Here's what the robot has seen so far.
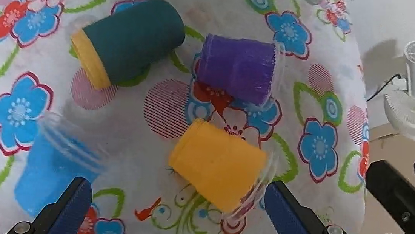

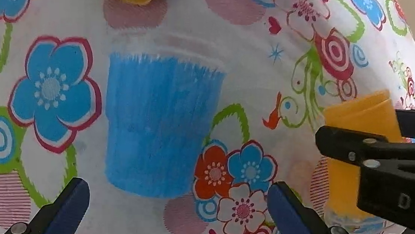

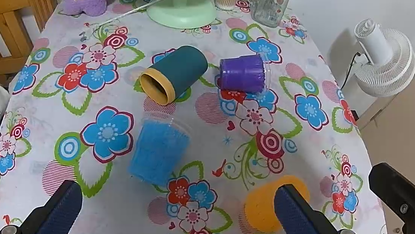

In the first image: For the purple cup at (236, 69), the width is 2.9 inches.
